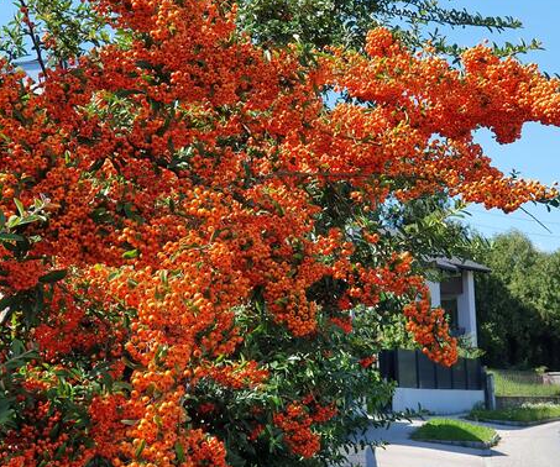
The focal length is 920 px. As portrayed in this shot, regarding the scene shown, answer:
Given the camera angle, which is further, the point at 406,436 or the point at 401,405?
the point at 401,405

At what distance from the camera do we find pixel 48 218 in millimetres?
3514

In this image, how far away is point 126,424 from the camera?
11.4 ft

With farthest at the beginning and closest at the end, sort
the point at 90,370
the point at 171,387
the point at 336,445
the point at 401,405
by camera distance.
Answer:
the point at 401,405 > the point at 336,445 > the point at 90,370 > the point at 171,387

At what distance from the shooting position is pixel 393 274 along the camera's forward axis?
236 inches

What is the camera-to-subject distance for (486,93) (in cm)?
563

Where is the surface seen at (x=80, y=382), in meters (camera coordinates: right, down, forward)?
(-0.92, 0.68, 4.26)

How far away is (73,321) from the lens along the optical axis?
404 cm

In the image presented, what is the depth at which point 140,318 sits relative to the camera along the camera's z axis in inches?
128

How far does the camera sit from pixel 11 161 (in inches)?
138

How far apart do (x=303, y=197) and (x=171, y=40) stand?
1.18 m

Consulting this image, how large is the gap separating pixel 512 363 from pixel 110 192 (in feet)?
177

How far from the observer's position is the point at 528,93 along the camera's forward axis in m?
5.58

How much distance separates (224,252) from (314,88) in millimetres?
1716

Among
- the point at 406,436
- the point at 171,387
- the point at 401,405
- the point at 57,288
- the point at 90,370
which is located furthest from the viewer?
the point at 401,405

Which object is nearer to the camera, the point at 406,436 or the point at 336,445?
the point at 336,445

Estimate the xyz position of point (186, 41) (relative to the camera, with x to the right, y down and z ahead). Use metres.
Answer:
(-0.42, -0.85, 4.06)

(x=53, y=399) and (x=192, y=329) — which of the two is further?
(x=53, y=399)

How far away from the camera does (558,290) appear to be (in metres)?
56.3

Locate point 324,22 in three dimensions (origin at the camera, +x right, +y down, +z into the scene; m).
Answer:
(0.37, -1.73, 7.51)

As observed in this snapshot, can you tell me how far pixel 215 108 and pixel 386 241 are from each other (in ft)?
7.64

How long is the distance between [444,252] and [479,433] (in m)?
18.5

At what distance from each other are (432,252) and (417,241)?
0.52 feet
